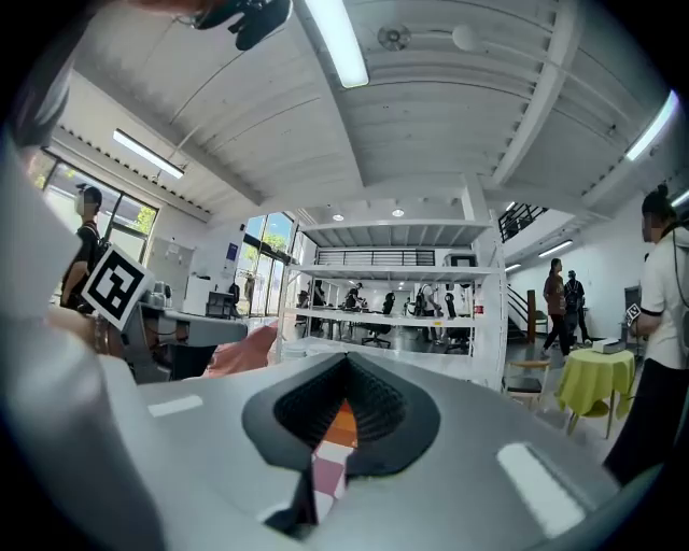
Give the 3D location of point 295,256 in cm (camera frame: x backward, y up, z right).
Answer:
(-746.7, 79.8, -240.9)

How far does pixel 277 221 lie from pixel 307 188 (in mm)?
4446

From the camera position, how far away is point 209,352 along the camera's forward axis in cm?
15.2

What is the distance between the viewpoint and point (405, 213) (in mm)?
6470

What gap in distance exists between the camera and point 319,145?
1620 mm

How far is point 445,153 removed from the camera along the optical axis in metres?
1.48

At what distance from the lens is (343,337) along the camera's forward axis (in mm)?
3733

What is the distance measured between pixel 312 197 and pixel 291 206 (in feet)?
1.33

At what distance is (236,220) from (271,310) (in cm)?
409.0

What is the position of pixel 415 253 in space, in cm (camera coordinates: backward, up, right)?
(-704.5, 91.5, 311.5)

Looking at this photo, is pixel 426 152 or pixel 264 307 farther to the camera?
pixel 264 307

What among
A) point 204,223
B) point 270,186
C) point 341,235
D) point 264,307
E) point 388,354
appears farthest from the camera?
point 264,307

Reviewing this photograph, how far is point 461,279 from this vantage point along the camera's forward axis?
4.909ft

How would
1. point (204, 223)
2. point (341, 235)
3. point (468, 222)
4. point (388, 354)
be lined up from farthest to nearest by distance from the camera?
point (204, 223) → point (341, 235) → point (388, 354) → point (468, 222)

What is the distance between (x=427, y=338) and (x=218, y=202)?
18.597 ft

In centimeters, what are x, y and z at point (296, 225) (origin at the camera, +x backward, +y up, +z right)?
(-163.9, 50.8, -52.6)

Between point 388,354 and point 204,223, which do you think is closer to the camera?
point 388,354

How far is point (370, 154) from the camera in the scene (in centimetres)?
169.9

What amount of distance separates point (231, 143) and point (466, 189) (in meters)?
3.00

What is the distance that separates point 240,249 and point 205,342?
5.28 metres

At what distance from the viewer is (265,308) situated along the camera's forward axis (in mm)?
5747

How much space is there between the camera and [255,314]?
525.9 cm

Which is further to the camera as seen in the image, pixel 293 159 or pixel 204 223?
pixel 204 223
